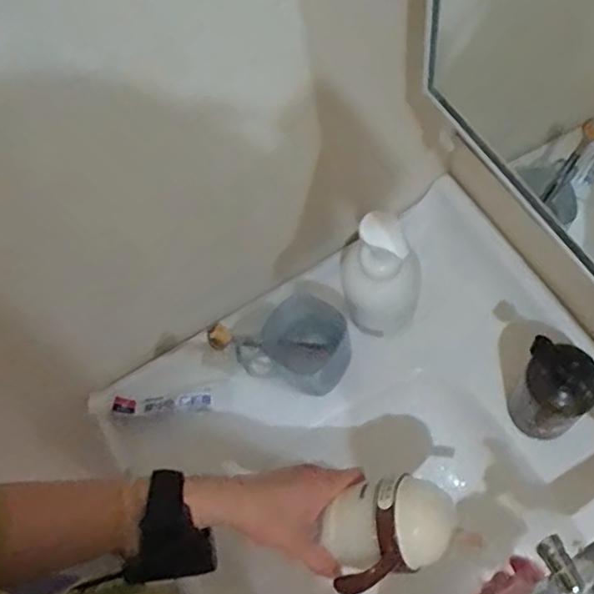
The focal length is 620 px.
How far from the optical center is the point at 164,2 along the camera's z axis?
0.408 meters

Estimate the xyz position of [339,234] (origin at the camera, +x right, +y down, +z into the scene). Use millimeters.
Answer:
(48, -69, 674)

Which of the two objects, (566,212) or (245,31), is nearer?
(245,31)

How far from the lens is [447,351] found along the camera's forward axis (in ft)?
2.207

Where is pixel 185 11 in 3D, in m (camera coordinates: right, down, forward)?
(-0.072, -0.191, 0.420)

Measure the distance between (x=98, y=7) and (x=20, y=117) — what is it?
8.7cm

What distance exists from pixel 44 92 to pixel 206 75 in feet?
0.371

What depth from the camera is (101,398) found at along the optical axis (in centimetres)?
67.0

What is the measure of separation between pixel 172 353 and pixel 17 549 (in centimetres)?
27.5

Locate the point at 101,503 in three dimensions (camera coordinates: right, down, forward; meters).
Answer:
(-0.139, 0.149, 0.479)

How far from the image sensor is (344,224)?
0.665m

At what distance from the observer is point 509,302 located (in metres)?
0.657

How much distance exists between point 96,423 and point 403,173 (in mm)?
407

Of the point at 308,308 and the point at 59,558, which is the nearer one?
the point at 59,558

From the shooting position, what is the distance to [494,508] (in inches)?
26.47

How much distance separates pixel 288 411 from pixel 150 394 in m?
0.147

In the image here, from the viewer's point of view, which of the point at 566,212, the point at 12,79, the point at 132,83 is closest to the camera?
the point at 12,79

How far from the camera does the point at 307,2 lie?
0.455 meters

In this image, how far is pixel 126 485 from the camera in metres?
0.499

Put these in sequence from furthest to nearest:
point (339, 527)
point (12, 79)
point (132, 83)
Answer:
point (339, 527) → point (132, 83) → point (12, 79)

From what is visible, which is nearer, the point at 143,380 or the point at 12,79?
the point at 12,79

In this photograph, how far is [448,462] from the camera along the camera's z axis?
0.707 metres

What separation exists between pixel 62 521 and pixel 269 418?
25.7 cm
